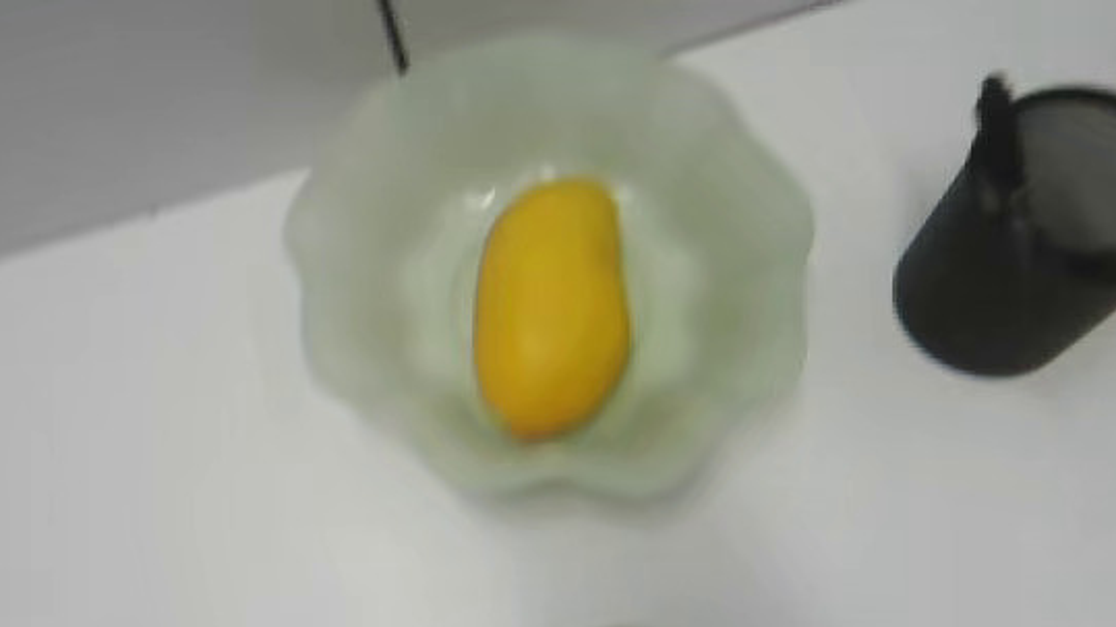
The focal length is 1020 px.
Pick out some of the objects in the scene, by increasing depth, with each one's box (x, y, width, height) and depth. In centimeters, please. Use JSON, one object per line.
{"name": "yellow fruit", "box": [474, 178, 158, 263], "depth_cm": 40.5}
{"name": "pale green bowl", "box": [288, 37, 526, 462], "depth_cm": 44.9}

